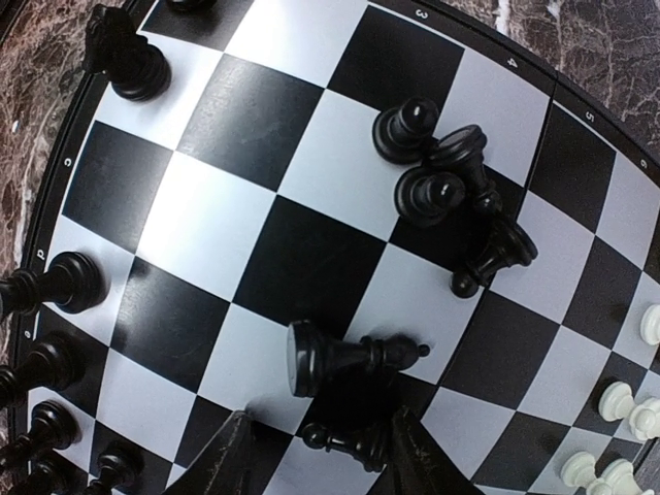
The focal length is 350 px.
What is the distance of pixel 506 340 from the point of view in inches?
3.69

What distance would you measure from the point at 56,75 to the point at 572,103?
0.626 ft

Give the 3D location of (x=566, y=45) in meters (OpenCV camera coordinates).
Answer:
(0.099, -0.081, 0.102)

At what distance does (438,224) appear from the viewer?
9.1 centimetres

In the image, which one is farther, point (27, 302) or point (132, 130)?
point (132, 130)

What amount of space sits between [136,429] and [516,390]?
125 millimetres

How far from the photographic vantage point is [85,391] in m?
0.095

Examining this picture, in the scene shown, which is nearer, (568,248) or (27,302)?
(27,302)

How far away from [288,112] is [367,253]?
4.3 centimetres

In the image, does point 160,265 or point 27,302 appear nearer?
point 27,302

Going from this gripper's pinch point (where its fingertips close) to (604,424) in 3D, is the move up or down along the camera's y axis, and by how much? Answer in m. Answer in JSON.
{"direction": "down", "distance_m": 0.018}

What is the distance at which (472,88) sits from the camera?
0.290 ft

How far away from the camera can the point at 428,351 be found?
90 millimetres

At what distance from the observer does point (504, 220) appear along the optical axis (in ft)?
0.263

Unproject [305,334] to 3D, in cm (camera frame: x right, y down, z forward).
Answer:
(-0.3, 2.0, 7.8)

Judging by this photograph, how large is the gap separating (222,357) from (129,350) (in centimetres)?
3.0

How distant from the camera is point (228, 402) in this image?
0.095m

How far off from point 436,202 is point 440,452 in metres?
0.056

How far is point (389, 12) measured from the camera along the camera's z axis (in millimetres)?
87

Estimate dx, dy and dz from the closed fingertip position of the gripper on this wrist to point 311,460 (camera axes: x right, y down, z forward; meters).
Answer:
(-0.003, 0.014, 0.003)

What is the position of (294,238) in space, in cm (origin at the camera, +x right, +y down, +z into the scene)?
(-0.7, -0.2, 9.1)

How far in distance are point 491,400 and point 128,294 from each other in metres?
0.115

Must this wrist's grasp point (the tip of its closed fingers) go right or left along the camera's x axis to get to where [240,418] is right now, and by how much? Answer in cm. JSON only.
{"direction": "left", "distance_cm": 2.2}

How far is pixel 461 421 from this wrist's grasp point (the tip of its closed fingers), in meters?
0.044

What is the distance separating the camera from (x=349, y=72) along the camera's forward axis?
8.8 centimetres
